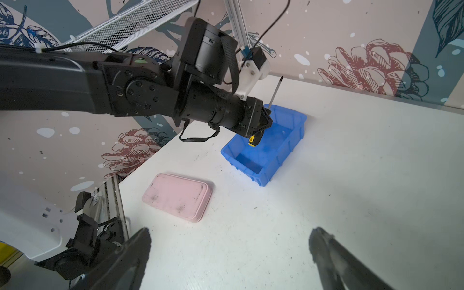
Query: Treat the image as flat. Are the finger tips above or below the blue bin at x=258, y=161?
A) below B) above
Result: A) below
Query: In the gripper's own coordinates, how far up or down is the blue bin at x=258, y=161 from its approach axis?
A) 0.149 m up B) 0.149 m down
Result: B) 0.149 m down
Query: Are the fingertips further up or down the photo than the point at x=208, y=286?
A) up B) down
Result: A) up
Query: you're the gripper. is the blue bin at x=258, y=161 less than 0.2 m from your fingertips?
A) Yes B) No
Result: B) No
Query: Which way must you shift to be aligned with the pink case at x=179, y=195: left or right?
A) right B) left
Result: B) left
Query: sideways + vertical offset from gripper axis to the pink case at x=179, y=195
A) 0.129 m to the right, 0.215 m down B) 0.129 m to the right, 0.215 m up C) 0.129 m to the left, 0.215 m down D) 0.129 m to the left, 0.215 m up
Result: C) 0.129 m to the left, 0.215 m down
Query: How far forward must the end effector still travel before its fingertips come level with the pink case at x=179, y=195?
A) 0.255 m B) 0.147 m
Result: A) 0.255 m
